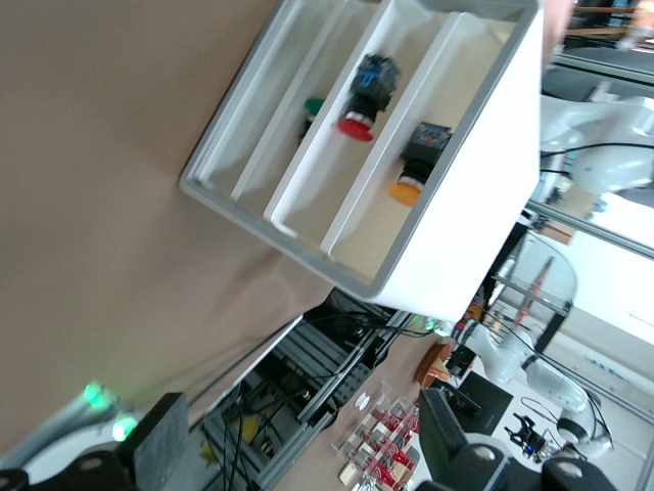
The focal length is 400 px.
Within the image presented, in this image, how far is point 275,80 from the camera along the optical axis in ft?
1.54

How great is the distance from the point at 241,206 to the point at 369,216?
0.456 feet

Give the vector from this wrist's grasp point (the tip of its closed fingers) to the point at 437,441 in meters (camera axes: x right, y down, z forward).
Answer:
(0.043, -0.004, -0.044)

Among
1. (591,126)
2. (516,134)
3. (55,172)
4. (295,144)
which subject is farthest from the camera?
(591,126)

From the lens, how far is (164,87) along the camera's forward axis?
15.92 inches

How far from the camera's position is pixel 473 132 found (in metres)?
0.31

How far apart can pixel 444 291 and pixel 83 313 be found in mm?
414

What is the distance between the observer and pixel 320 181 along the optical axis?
401 mm

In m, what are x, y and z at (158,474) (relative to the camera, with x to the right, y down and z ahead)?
(-0.055, 0.071, 0.125)

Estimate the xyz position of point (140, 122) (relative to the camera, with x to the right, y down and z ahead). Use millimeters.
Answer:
(-194, -130, 402)

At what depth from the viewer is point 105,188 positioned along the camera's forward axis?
1.330 ft

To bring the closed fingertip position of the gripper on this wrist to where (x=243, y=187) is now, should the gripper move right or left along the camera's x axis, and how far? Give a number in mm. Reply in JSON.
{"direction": "left", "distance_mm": 82}

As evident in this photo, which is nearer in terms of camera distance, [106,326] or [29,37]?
[29,37]

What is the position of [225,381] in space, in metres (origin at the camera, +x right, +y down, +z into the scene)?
(-0.192, 0.240, 0.723)

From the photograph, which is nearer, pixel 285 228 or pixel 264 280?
pixel 285 228

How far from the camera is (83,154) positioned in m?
0.38

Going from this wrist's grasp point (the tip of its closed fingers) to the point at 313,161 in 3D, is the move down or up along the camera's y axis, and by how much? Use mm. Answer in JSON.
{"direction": "up", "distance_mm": 149}

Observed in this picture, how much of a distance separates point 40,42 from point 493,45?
38.4cm

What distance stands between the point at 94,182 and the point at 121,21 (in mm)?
151

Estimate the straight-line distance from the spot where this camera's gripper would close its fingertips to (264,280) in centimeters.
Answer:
52.8

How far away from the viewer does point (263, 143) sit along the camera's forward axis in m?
0.42

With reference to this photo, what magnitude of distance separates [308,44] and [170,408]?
17.65 inches

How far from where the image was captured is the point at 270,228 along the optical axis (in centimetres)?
39.5

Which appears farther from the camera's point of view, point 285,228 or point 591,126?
point 591,126

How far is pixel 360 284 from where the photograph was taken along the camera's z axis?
33.0 centimetres

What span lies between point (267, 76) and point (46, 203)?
0.27m

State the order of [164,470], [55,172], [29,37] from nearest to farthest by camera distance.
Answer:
[164,470], [29,37], [55,172]
